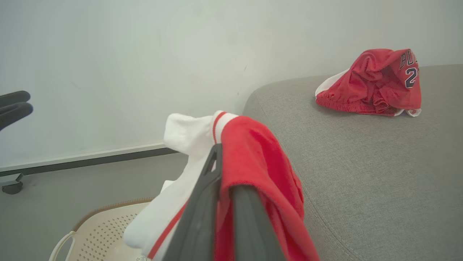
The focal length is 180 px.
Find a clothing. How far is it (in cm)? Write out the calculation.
Pixel: (375, 88)
Edge pixels: (368, 50), (368, 114)
Apparent size = 114 − 50 = 64 px
Physical size ≈ 11.4 cm
Distance = focal length × physical size / apparent size = 180 × 11.4 / 64 = 32.1 cm
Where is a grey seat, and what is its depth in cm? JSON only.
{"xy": [377, 163], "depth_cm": 25.3}
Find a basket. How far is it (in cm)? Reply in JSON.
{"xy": [98, 245], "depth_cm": 44.8}
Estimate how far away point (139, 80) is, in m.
0.579
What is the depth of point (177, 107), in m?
0.660
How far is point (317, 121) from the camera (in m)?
0.345
